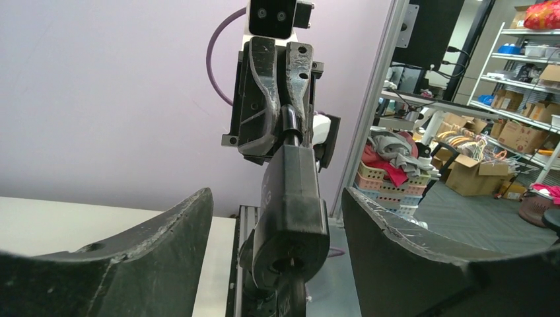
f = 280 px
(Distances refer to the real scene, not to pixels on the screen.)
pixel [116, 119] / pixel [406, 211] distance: 86cm.
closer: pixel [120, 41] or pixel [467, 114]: Pixel [120, 41].
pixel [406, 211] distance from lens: 87cm.
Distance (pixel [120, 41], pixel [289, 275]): 72cm.
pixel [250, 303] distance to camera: 55cm.
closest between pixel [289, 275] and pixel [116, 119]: Pixel [289, 275].
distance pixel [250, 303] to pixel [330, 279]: 20cm.
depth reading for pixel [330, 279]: 65cm.
